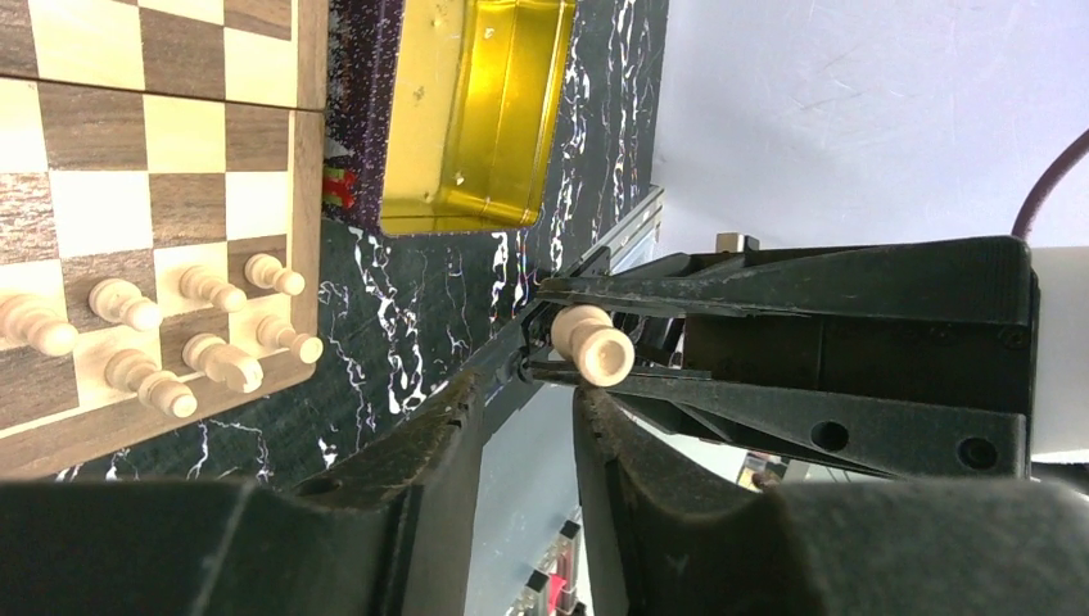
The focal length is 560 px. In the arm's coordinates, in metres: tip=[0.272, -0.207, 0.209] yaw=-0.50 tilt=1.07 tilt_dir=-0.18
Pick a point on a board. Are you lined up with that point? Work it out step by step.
Board: at (157, 185)
Where the gripper would land, going straight down: (161, 239)
Offset right in the image: about 0.006 m
Offset up in the image: about 0.020 m
Image right, in the arm's axes = (cos(yaw), sin(yaw)) = (cos(-0.50), sin(-0.50)) = (0.878, -0.479)
Image up, in the arm's axes = (-sin(yaw), cos(yaw)) = (0.479, 0.878)
Move = offset right * image right + offset up * image up = 0.006 * (0.878, -0.479) + 0.020 * (0.479, 0.878) = (0.015, 0.015) m
Goal = tip + move = (0.272, -0.207) + (0.015, 0.015) = (0.287, -0.192) m
Distance to move = sqrt(0.015^2 + 0.015^2) = 0.021 m
Lined up (within 0.02 m)? 0.021 >= 0.02, so no
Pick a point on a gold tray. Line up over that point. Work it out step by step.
Gold tray: at (482, 57)
Where the gripper would land, going straight down: (161, 239)
Offset right in the image: about 0.249 m
Offset up in the image: about 0.031 m
Image right, in the arm's axes = (cos(yaw), sin(yaw)) = (cos(-0.50), sin(-0.50)) = (0.878, -0.479)
Image up, in the arm's axes = (-sin(yaw), cos(yaw)) = (0.479, 0.878)
Move = offset right * image right + offset up * image up = 0.249 * (0.878, -0.479) + 0.031 * (0.479, 0.878) = (0.233, -0.092) m
Goal = tip + move = (0.272, -0.207) + (0.233, -0.092) = (0.505, -0.299) m
Distance to move = sqrt(0.233^2 + (-0.092)^2) = 0.251 m
Lined up before the move (within 0.02 m)? 0.251 >= 0.02, so no
